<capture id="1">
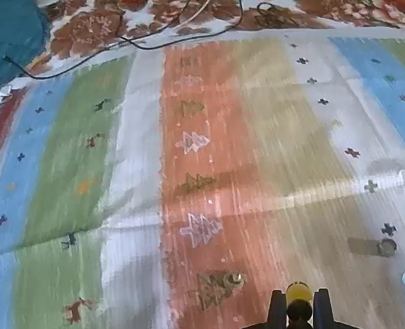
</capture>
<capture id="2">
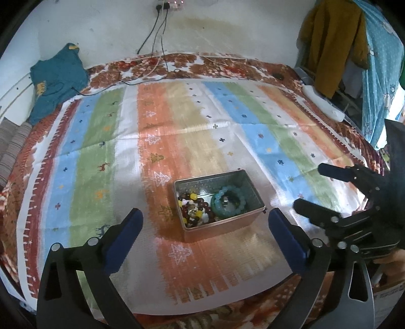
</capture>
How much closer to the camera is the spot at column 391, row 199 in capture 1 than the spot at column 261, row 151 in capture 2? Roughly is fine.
109 mm.

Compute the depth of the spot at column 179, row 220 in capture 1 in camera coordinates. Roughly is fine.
348 mm.

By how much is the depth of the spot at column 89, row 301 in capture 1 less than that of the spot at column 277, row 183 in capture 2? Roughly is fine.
60 mm.

